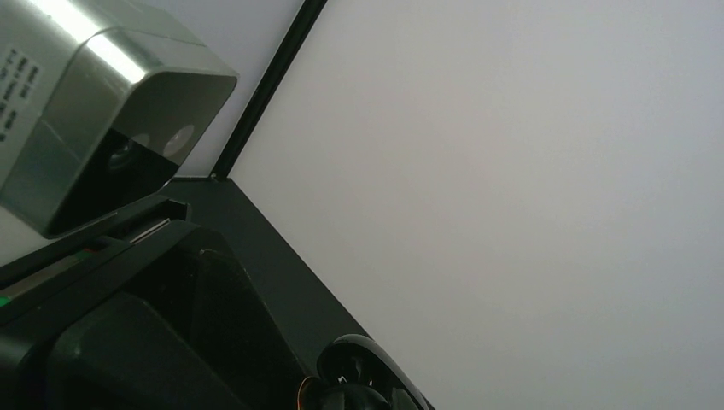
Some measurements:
Estimate how far from the lens point 196,161 is. I'd say 856 mm.
how far away is point 291,269 from the camera in this shot Maybe 770 mm.
What distance separates point 216,43 from the camera? Roughly 693 mm from the viewpoint.
I'm wondering how far point 488,179 is from point 216,43. ~559 mm
What's the z-distance of point 442,356 from the camera? I'd estimate 686 mm.
